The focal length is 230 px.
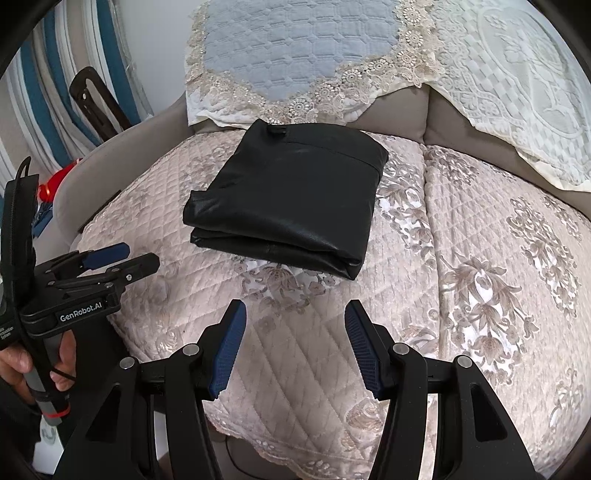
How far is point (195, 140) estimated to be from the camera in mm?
584

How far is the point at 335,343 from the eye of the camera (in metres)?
0.18

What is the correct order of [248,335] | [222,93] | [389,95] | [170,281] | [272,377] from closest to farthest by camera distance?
[272,377], [248,335], [170,281], [389,95], [222,93]

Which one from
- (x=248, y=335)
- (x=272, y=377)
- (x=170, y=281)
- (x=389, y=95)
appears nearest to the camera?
(x=272, y=377)

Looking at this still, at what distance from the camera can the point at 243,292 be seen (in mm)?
228

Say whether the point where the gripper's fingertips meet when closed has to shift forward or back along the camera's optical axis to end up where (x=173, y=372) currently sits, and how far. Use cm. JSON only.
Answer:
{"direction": "back", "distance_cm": 6.8}

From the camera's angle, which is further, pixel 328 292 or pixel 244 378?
pixel 328 292

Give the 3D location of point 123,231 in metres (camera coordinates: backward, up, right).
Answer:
(-0.329, 0.028, -0.312)

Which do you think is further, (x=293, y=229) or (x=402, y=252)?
(x=402, y=252)

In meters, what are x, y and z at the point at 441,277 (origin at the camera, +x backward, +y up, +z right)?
(-0.220, -0.035, 0.170)

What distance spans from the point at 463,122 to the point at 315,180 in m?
0.43

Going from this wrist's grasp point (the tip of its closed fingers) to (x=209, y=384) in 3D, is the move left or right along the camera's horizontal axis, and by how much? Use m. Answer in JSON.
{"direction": "left", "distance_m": 0.029}

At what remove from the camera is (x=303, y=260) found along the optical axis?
0.744 feet

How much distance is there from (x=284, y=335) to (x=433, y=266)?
0.611 ft

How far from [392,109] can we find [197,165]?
1.518ft

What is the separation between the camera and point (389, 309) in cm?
20.3

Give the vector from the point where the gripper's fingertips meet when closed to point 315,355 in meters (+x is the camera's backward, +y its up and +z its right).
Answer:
(-0.051, -0.057, 0.017)

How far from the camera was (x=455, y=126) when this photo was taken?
0.37 m

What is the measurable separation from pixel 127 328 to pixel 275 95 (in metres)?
0.57

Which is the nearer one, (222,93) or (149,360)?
(149,360)

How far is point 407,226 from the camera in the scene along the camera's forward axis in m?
0.28

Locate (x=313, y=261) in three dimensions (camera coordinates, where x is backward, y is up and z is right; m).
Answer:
(-0.221, -0.014, 0.018)

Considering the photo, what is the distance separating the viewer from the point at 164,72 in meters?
0.87

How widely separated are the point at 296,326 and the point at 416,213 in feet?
0.78

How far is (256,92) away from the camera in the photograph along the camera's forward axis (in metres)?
0.49

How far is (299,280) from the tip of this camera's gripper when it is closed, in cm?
10.2

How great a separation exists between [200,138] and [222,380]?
2.277ft
